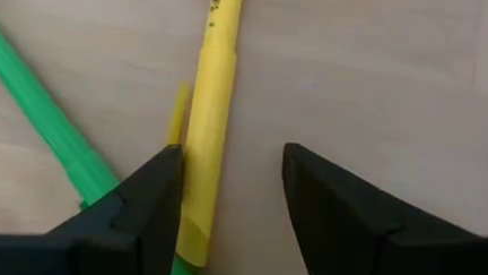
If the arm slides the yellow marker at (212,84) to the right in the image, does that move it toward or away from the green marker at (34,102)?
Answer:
away from
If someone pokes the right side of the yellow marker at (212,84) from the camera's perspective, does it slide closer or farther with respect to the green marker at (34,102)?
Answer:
closer
